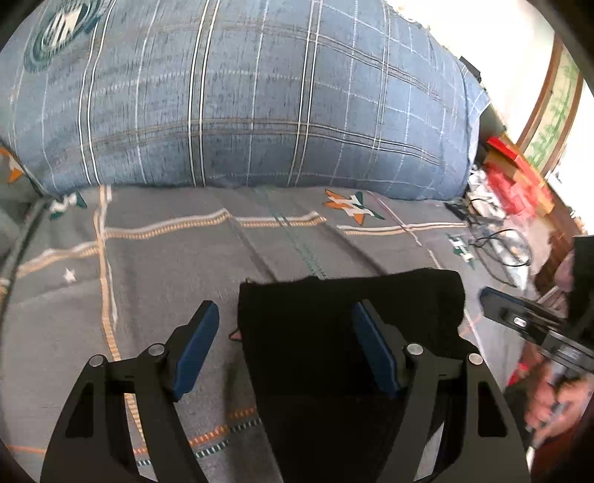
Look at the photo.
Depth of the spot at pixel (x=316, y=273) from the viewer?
9.3 inches
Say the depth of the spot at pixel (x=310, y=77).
10.9 inches
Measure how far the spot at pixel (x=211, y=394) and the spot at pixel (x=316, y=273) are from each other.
6.1 inches
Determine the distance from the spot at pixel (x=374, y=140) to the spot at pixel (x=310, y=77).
6.7 inches
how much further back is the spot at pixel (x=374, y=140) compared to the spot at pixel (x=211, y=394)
9.6 inches
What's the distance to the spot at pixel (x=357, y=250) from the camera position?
10.8 inches
